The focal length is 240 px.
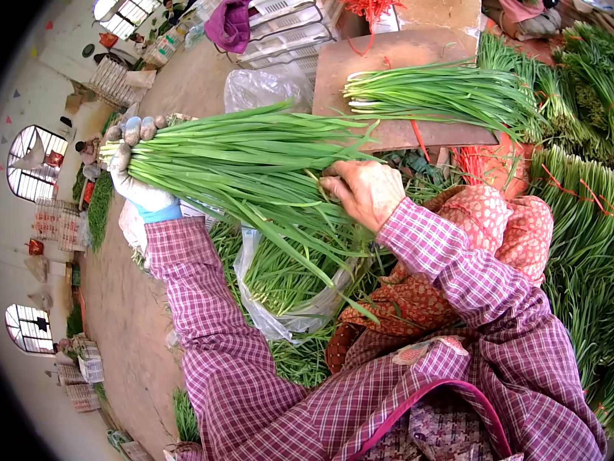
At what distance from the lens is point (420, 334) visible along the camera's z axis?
34.7cm

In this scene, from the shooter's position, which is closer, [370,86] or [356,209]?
[356,209]

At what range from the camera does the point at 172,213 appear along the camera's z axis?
276 mm

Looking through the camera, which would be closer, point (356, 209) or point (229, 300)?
point (356, 209)

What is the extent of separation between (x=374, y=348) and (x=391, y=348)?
3.5 centimetres

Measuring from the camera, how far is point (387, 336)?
38.6 cm

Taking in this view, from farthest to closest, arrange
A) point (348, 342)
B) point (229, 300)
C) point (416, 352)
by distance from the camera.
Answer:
1. point (348, 342)
2. point (229, 300)
3. point (416, 352)

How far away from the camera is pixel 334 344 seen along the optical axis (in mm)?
491

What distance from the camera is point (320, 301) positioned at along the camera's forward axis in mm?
608

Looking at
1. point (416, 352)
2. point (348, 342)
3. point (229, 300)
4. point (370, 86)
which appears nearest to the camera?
point (416, 352)

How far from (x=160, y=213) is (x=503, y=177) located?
0.949 metres

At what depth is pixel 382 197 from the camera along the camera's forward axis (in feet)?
0.835

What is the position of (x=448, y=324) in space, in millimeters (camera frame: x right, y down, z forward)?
(248, 171, 341)

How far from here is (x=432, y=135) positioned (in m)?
0.387

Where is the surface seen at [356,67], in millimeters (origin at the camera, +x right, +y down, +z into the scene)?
(117, -423, 497)

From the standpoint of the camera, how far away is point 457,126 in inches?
14.59

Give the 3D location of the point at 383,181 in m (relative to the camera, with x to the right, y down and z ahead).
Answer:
(0.090, -0.058, 0.263)

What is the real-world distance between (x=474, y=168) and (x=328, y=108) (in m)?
0.530

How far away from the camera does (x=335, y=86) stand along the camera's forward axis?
51.0 cm

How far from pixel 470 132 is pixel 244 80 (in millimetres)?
827

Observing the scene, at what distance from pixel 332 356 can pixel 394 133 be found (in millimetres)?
498

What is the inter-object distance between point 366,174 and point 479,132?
31.8 cm
